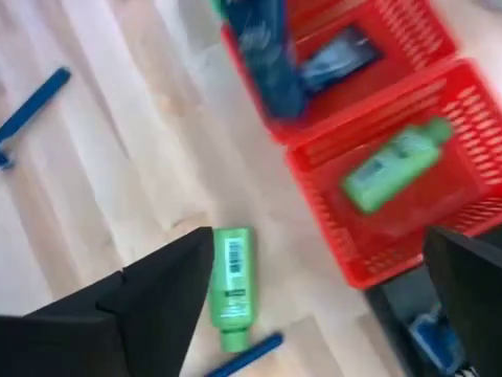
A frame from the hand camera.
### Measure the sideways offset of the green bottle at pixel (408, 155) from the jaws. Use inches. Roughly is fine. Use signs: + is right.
+3

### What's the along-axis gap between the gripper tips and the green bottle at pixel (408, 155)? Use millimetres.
163

